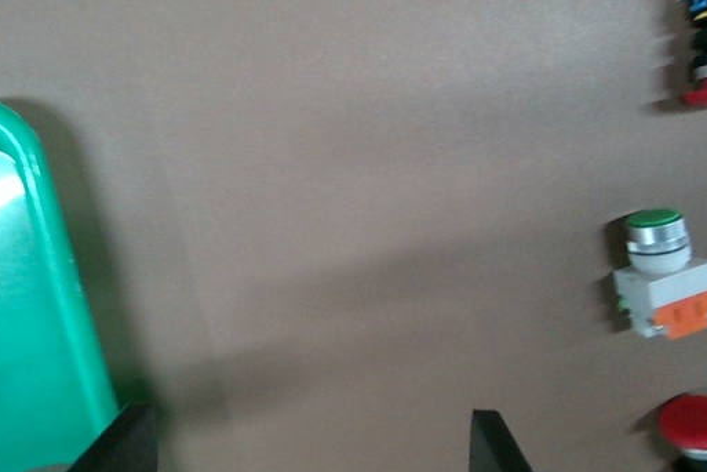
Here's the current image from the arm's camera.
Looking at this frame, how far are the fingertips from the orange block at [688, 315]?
214 millimeters
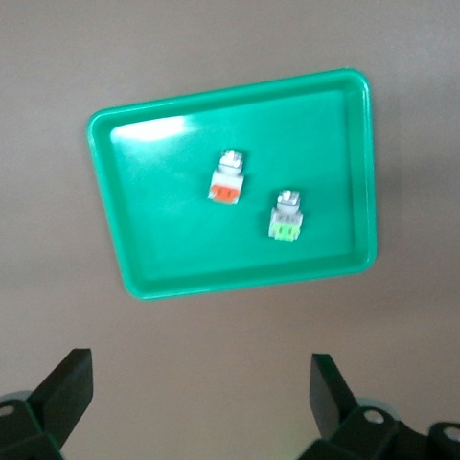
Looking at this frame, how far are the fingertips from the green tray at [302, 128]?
369 millimeters
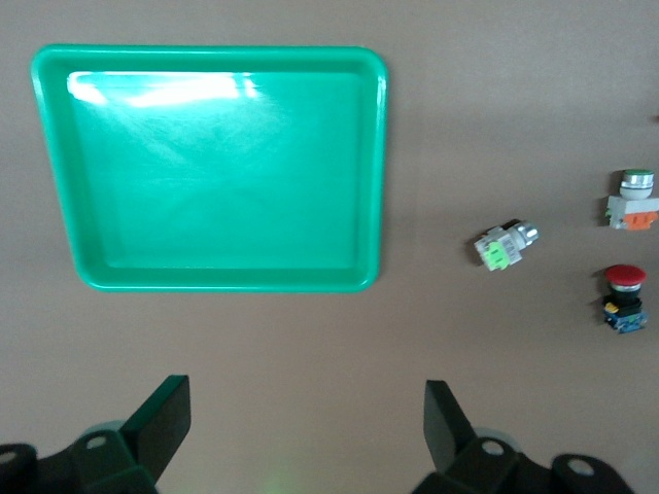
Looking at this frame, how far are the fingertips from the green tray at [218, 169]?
324 millimeters
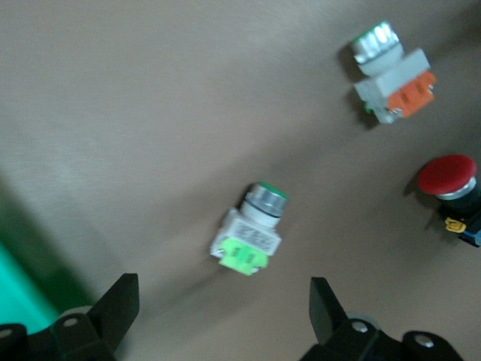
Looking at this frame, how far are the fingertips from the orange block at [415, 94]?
177 millimeters
